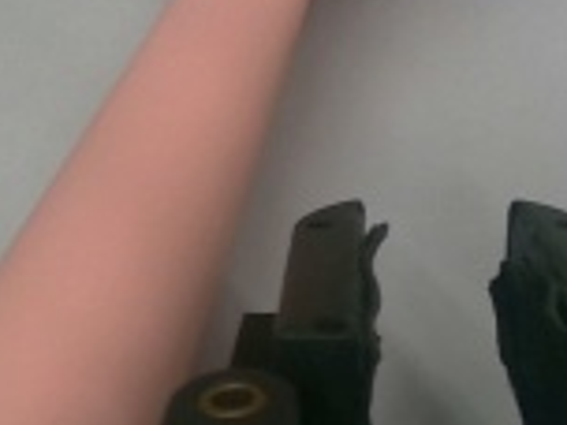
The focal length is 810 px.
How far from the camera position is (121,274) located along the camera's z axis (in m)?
0.10

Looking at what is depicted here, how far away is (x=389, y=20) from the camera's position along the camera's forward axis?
15.3 cm

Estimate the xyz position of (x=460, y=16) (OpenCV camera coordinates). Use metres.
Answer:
(0.034, -0.038, 0.153)

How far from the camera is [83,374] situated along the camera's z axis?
0.299 ft

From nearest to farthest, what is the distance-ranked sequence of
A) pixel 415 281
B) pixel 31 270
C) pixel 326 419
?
pixel 326 419 → pixel 31 270 → pixel 415 281

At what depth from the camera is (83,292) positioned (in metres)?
0.10

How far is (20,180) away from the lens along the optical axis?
5.60 inches

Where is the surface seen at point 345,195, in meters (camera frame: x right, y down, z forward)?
(0.011, -0.003, 0.138)

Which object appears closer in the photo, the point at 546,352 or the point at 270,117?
the point at 546,352

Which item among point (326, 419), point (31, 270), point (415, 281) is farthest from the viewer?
point (415, 281)

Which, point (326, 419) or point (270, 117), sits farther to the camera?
point (270, 117)

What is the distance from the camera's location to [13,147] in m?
0.14

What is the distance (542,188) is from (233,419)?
8.8cm

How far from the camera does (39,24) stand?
0.16 meters

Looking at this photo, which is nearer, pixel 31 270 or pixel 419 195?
pixel 31 270

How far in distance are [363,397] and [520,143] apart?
8.1cm

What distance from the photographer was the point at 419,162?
5.51 inches

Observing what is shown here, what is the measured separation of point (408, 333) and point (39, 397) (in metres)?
0.06

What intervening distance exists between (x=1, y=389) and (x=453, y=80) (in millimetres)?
93

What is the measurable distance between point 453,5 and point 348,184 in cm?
4.4

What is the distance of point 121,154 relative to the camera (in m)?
0.11

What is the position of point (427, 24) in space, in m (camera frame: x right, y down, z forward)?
(0.028, -0.036, 0.152)
